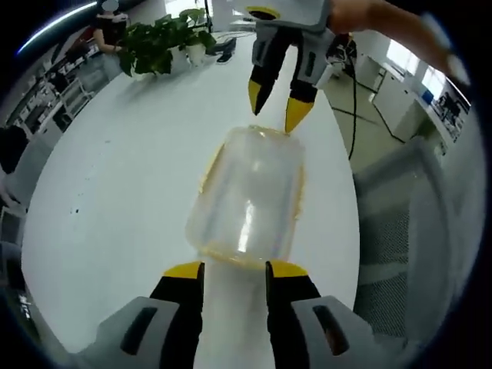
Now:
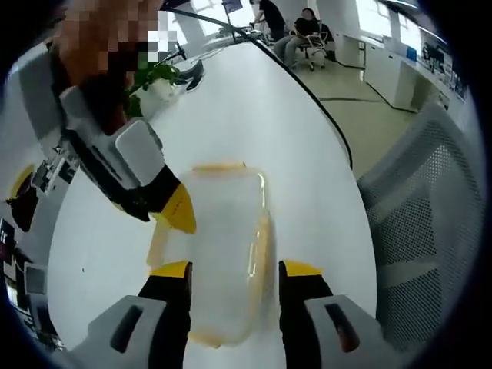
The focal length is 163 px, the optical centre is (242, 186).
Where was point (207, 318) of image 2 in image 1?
[227, 260]
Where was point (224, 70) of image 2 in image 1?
hidden
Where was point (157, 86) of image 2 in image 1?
[193, 50]
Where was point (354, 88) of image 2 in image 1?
[360, 106]
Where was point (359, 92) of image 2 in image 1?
[364, 111]
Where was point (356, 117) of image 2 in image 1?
[355, 132]
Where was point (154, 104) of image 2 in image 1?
[184, 66]
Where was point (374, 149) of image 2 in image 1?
[364, 166]
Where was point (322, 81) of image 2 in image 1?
[334, 90]
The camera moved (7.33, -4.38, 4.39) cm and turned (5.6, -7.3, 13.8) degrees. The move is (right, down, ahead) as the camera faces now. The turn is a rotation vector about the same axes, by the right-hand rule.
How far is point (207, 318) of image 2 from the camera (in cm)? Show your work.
Same point in image 1: (227, 260)
Lens distortion: too large to triangulate
Depth by eye ≈ 14.6 cm
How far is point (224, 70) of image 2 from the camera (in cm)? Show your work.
Same point in image 1: hidden, so can't triangulate
Depth by eye ≈ 58.9 cm
